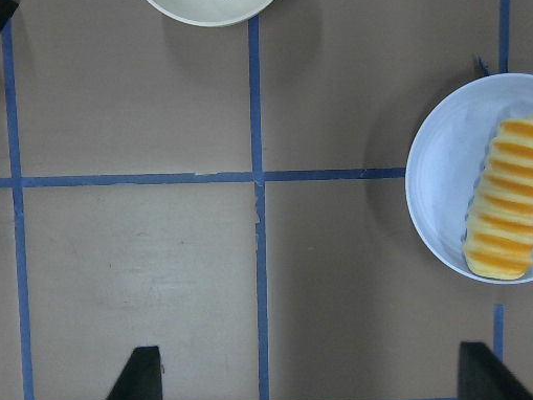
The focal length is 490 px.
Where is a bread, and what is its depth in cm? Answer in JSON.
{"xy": [512, 199], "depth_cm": 44.1}
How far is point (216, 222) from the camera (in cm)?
48.6
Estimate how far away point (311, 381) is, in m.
0.499
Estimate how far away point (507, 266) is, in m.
0.447
